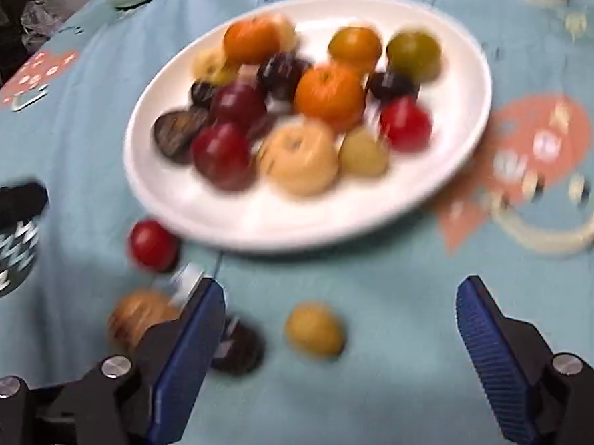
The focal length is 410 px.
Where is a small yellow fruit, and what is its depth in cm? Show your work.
Pixel: (316, 330)
Opposite edges: (288, 316), (346, 345)
Span in the image = sqrt((346 - 288)**2 + (345 - 316)**2) = 65 px
Real span ~ 3.0 cm
Depth = focal length * real span / span in the image = 410 * 3.0 / 65 = 18.9 cm
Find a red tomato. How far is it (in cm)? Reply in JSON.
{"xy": [153, 245], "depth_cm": 21.8}
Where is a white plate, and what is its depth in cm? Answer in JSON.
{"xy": [282, 238], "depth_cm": 19.3}
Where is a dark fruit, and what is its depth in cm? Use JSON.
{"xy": [239, 347], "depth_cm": 17.6}
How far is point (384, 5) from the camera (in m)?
0.330
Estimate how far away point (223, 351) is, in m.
0.174
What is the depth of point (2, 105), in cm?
42.4
